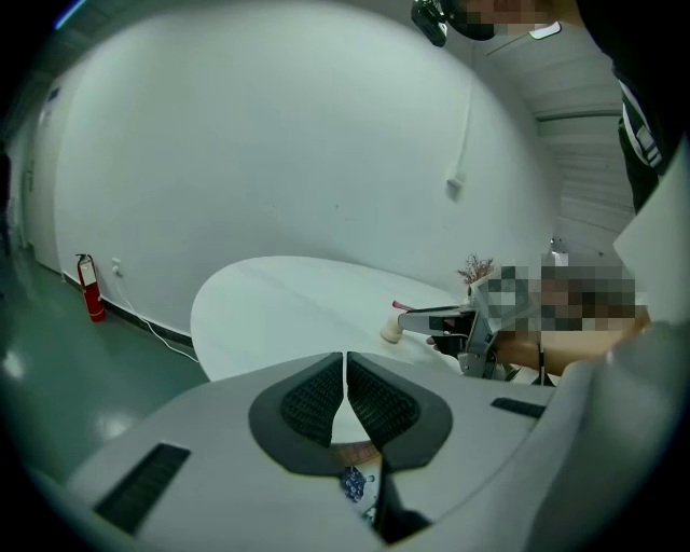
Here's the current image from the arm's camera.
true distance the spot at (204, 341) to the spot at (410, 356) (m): 0.307
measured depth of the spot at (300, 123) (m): 0.511
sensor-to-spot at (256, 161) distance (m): 0.531
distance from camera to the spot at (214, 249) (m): 0.609
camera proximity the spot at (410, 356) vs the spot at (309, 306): spot at (410, 356)
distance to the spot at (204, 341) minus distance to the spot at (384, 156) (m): -0.468
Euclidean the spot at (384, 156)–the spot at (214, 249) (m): 0.858
